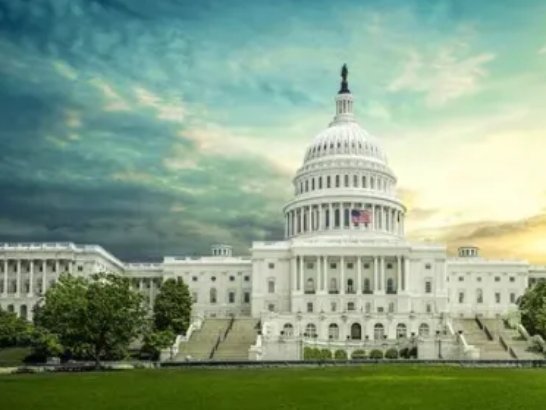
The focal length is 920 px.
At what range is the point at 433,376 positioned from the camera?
2424 inches

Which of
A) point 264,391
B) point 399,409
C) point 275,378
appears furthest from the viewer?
point 275,378

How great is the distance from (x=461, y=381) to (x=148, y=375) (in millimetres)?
24142

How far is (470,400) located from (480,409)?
150 inches

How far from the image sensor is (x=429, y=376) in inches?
2426

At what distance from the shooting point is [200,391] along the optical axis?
5059 centimetres

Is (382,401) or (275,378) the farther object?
(275,378)

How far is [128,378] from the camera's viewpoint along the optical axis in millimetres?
64704

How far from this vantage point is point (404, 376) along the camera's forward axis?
62121 millimetres

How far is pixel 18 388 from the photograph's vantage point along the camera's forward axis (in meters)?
54.0

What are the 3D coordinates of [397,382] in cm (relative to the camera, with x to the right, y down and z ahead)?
(743, 1066, 5502)

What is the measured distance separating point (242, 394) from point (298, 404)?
6716 millimetres

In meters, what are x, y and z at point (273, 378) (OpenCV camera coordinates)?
(0.06, 11.78, 62.98)

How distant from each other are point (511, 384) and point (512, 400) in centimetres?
1067

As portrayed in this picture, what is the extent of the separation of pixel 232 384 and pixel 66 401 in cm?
1355

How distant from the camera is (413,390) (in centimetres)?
4888

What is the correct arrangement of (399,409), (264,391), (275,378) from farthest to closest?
(275,378)
(264,391)
(399,409)

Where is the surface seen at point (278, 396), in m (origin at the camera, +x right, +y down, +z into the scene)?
(0.27, 9.68, 46.95)

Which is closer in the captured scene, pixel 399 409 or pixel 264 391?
pixel 399 409

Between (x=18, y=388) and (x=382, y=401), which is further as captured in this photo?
(x=18, y=388)

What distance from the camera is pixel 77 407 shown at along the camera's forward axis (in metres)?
42.4

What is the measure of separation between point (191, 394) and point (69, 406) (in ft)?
24.8

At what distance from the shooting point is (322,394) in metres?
47.2
